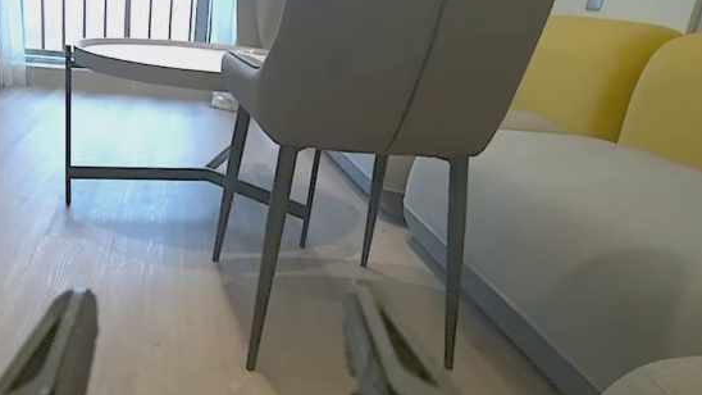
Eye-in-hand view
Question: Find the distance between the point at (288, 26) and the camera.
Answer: It's about 37.7 in away.

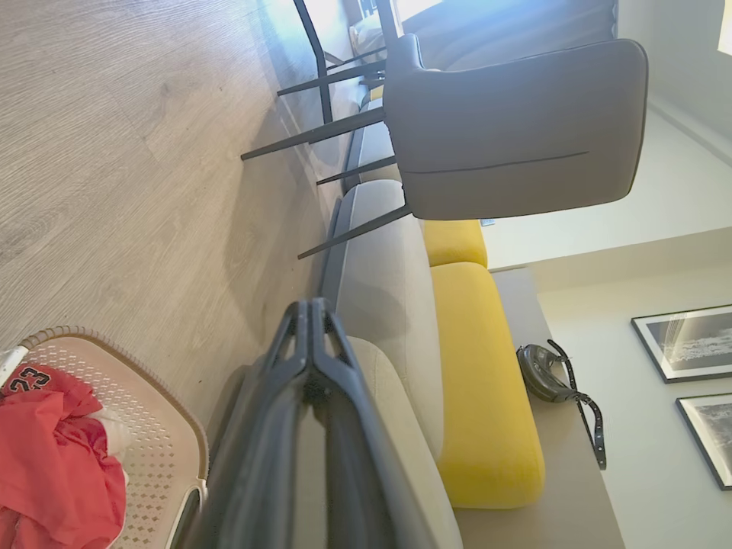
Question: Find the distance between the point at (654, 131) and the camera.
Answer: It's about 125.3 in away.

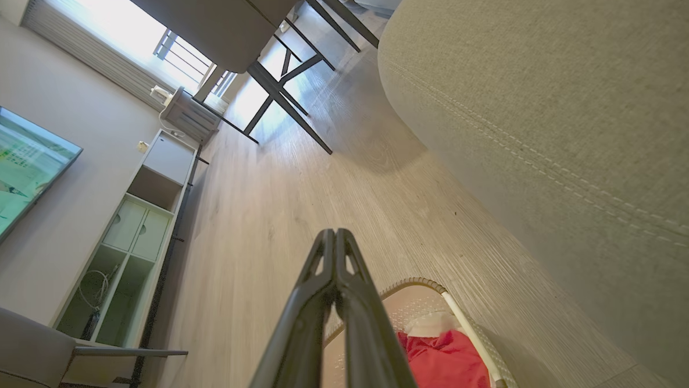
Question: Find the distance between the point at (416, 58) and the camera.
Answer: It's about 13.6 in away.

